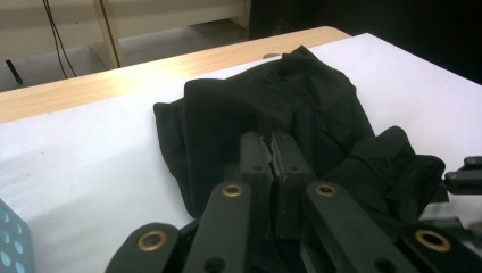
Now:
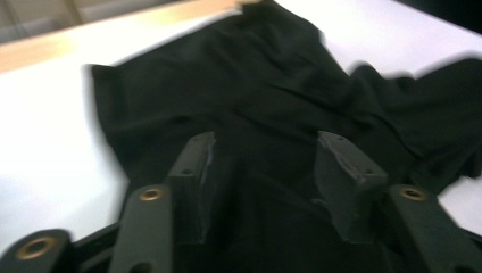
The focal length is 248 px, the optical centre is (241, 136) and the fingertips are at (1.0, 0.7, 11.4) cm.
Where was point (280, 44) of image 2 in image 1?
[317, 96]
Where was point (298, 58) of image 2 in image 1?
[337, 110]
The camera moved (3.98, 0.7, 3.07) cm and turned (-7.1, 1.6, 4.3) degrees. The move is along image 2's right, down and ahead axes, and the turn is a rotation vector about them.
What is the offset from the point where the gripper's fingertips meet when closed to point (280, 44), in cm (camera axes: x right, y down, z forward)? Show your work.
In image 1: (317, 96)
Lens distortion: small
Corrected for the turn = (317, 96) rotated by (7.1, -1.6, -4.3) degrees = (307, 59)
Shift in x = 307 − 280 = 27 px
Pixels from centre = 307 − 241 = 66 px
Depth = (focal length × move right − pixels from centre × move ahead) ÷ shift = (248 × 3.98 − 66 × 3.07) ÷ 27 = (987.04 − 202.62) ÷ 27 = 784.42 ÷ 27 = 29.1 cm
Right of the camera = (x − centre x) × depth ÷ focal length = (280 − 241) × 29.1 ÷ 248 = 4.6 cm
Down from the camera = (y − centre y) × depth ÷ focal length = (44 − 136) × 29.1 ÷ 248 = -10.8 cm
From the fingertips = (right, down, depth) − fingertips = (4.6, -10.8, 29.1) − (1.0, 0.7, 11.4) = (3.6, -11.5, 17.7) cm
Between the fingers? no
